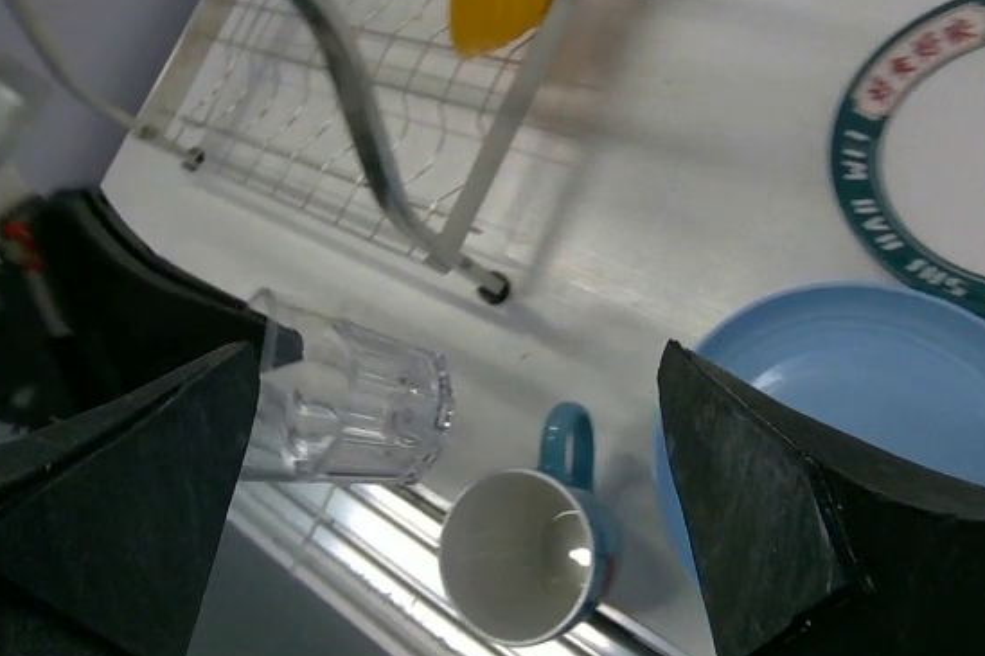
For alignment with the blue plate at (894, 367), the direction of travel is right.
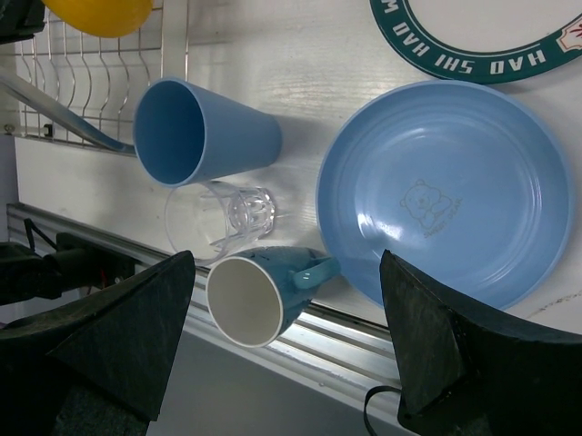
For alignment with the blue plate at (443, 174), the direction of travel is right.
